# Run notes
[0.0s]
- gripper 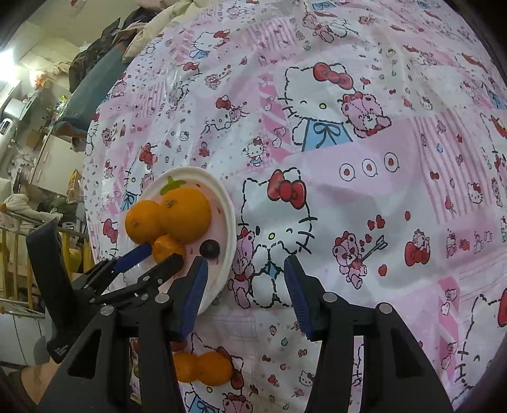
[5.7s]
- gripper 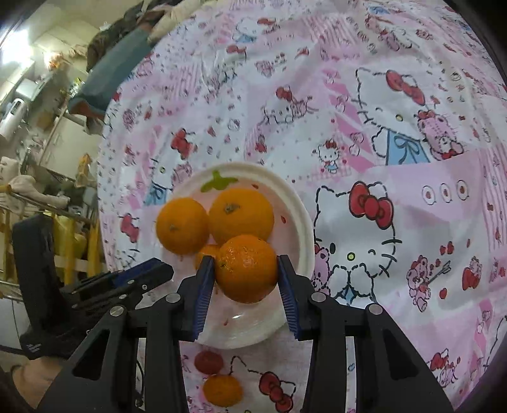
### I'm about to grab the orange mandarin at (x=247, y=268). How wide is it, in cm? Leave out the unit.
3.6

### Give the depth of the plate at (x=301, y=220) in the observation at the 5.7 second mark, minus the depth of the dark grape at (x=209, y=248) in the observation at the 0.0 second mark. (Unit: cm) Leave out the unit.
-4.2

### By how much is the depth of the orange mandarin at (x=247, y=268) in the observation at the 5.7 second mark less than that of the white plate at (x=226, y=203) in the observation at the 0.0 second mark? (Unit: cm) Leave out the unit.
10.1

